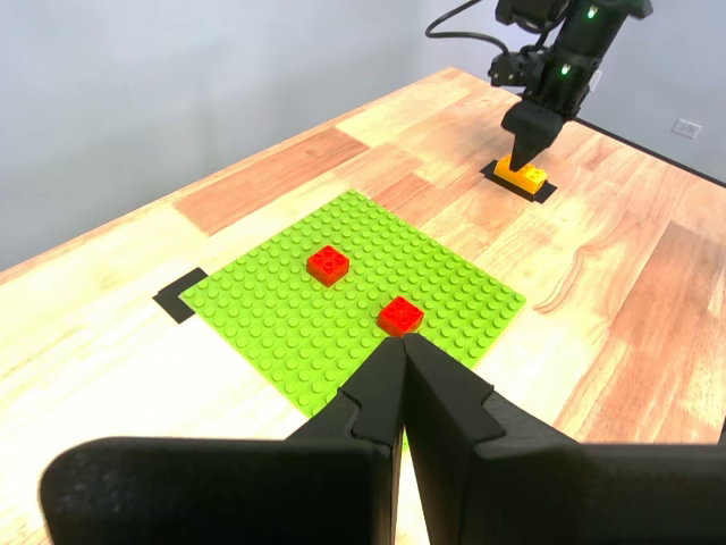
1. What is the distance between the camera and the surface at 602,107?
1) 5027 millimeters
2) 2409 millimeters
2) 2409 millimeters
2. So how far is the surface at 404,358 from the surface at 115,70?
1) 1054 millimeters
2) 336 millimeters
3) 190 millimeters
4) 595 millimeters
1) 1054 millimeters
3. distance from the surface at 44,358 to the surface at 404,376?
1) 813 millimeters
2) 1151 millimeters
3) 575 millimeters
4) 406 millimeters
4) 406 millimeters
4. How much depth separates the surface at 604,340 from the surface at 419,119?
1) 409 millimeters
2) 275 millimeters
2) 275 millimeters
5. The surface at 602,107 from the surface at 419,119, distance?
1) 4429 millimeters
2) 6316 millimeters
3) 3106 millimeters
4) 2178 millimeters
4) 2178 millimeters
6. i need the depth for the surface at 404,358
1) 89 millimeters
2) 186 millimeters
1) 89 millimeters
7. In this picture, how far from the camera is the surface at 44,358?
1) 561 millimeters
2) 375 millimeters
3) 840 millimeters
2) 375 millimeters
